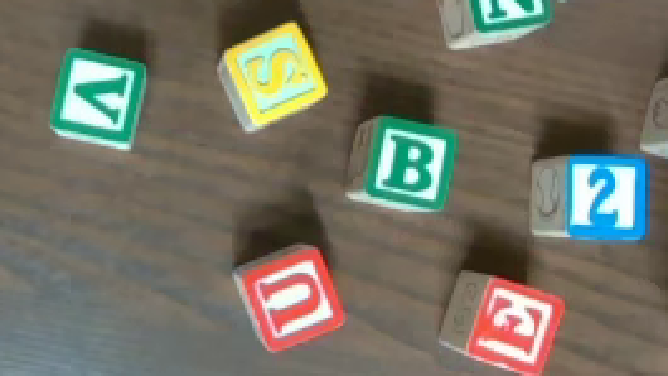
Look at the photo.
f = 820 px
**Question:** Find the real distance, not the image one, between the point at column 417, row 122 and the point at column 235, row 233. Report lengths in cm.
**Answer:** 8.1 cm

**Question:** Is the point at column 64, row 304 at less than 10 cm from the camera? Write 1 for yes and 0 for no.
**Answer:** 0

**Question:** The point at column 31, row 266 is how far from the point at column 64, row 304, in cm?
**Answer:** 2.0 cm

